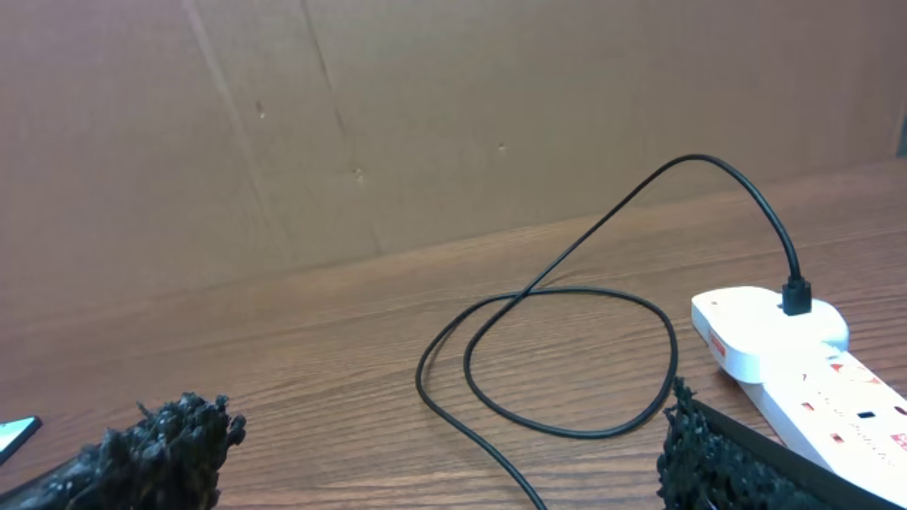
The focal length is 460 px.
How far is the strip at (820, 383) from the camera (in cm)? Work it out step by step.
Physical size: about 6.7 cm
Endpoints: (770, 425), (853, 357)
Size in pixels = sqrt((853 - 770)^2 + (425 - 357)^2) = 107 px
Depth = focal length * physical size / size in pixels = 460 * 6.7 / 107 = 28.8 cm
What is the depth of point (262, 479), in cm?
33.6
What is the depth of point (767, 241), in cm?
46.3
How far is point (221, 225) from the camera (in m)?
0.66
